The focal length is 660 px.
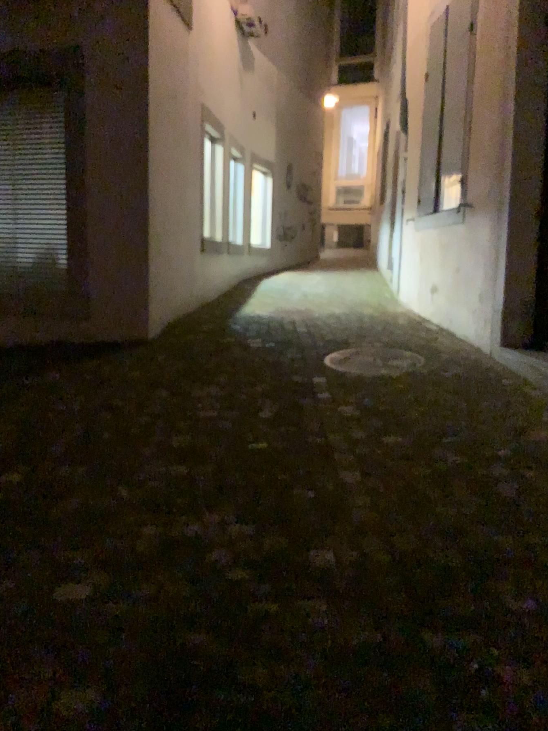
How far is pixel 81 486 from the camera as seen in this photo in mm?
2677

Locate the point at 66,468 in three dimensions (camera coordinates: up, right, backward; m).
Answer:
(-0.44, -0.90, -2.87)

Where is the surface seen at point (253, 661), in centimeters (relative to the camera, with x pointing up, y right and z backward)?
(-75, -5, -168)

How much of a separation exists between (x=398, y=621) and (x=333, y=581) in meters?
0.25

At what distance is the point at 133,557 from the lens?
7.04 feet

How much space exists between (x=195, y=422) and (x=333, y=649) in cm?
184

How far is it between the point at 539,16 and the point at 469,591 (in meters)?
3.80

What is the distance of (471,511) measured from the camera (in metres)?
2.44

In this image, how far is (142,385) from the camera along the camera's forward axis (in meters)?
4.08

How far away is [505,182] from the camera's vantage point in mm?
4449

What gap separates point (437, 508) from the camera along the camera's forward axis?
248 centimetres

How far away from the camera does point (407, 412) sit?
3503mm

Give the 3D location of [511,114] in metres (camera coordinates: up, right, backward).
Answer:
(1.68, 1.59, -4.38)

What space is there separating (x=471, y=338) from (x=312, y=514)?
294 centimetres

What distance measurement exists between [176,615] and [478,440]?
179 centimetres

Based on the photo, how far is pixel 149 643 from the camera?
1741mm

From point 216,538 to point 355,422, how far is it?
4.28 ft

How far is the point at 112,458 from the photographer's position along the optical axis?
296cm
